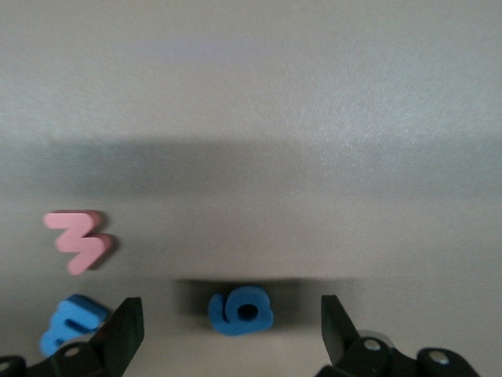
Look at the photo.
If the photo were cut vertically halfway between the small blue letter near 240,309 and the pink letter near 77,239, would the pink letter near 77,239 be on the right or left piece?
left
Would choosing the small blue letter near 240,309 be an error if the request was for whichever of the small blue letter near 240,309 and the pink letter near 77,239 is further right in the image?
no
